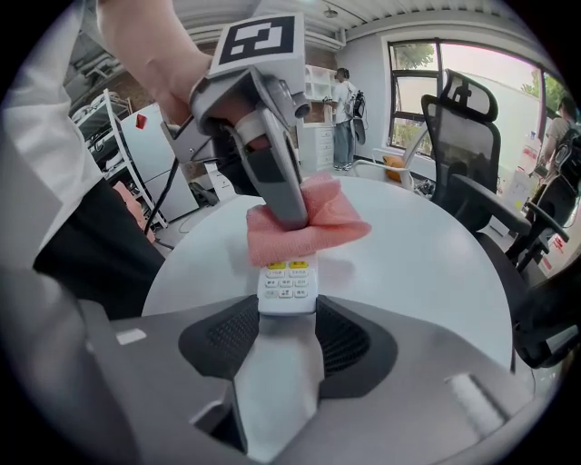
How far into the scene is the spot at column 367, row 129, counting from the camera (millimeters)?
approximately 2244 mm
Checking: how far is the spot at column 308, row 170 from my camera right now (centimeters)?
approximately 254.7 cm
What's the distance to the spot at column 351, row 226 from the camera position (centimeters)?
approximately 10.7 cm
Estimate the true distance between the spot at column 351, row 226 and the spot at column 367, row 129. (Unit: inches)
approximately 133.3 in
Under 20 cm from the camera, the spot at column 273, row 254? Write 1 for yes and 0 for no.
1
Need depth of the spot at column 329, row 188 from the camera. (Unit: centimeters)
approximately 11.4 cm
